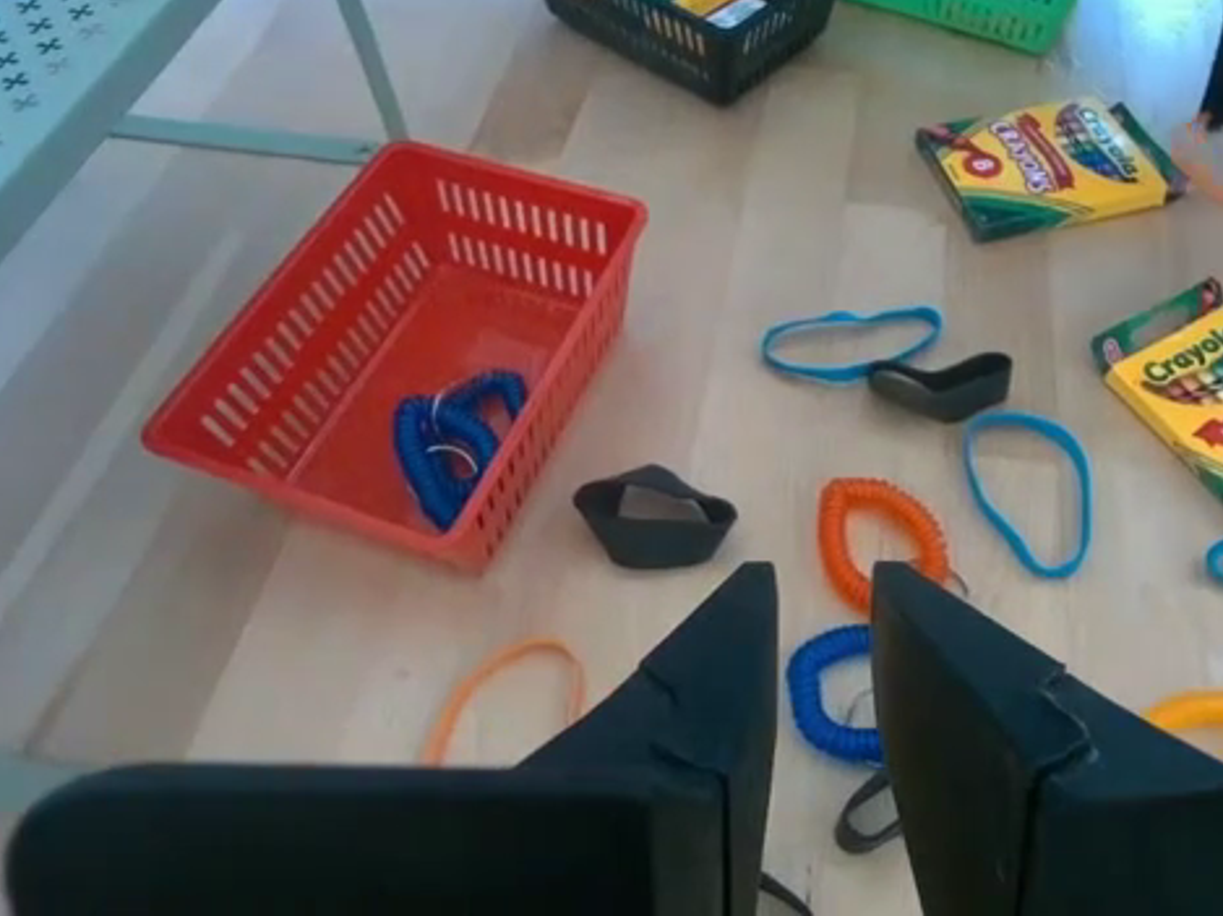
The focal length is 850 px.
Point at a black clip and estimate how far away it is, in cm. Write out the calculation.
Location: (655, 520)
Edges: (582, 518), (736, 518)
Apparent size = 736 - 582 = 154 px
Actual size ≈ 5.4 cm
Distance from the camera = focal length × actual size / apparent size = 850 × 5.4 / 154 = 29.8 cm
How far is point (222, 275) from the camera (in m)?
0.372
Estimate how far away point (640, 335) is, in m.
0.356
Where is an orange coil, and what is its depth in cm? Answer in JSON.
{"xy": [885, 531], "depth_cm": 30.9}
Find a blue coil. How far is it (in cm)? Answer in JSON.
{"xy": [827, 687], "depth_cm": 27.9}
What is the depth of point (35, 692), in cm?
27.6
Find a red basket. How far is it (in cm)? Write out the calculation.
Location: (327, 317)
Edges: (273, 277), (577, 401)
Apparent size = √((577 - 273)² + (401 - 277)²) = 328 px
Actual size ≈ 11.4 cm
Distance from the camera = focal length × actual size / apparent size = 850 × 11.4 / 328 = 29.5 cm
